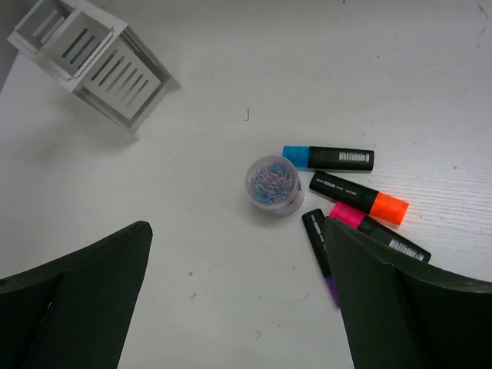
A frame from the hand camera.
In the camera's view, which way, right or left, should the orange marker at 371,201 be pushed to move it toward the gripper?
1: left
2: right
1
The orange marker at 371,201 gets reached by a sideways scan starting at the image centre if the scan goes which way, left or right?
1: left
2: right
2
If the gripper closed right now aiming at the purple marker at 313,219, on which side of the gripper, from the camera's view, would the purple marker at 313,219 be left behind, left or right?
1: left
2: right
2
